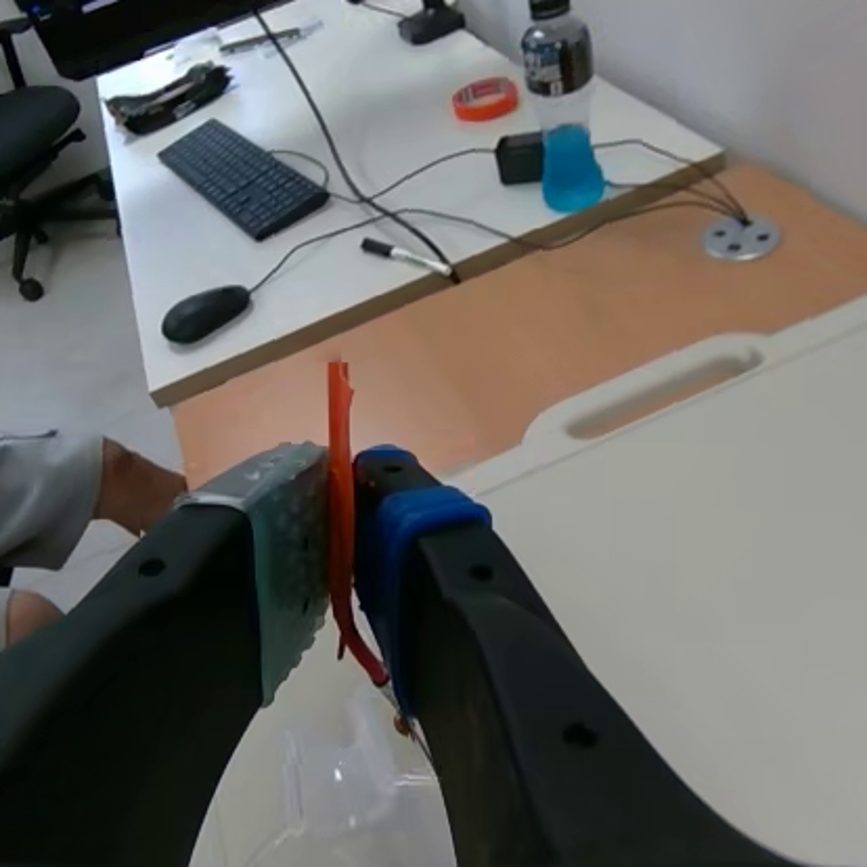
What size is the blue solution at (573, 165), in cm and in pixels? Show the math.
Actual span ~ 9.2 cm
Opposite edges: (573, 124), (573, 212)
Span in pixels = 212 - 124 = 88 px
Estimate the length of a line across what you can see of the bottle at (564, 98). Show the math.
Actual span ~ 5.6 cm
Opposite edges: (537, 101), (591, 96)
Span in pixels = sqrt((591 - 537)**2 + (101 - 96)**2) = 54 px
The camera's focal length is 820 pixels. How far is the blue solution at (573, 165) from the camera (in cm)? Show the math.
Distance = focal length * actual span / span in pixels = 820 * 9.2 / 88 = 85.7 cm
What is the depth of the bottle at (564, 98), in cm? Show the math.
Distance = focal length * actual span / span in pixels = 820 * 5.6 / 54 = 85.0 cm
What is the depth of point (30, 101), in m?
2.547
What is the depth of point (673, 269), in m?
0.812
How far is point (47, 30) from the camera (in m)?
1.088
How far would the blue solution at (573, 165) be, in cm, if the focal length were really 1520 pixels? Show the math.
Distance = focal length * actual span / span in pixels = 1520 * 9.2 / 88 = 158.9 cm
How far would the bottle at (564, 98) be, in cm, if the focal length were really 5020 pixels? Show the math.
Distance = focal length * actual span / span in pixels = 5020 * 5.6 / 54 = 520.6 cm
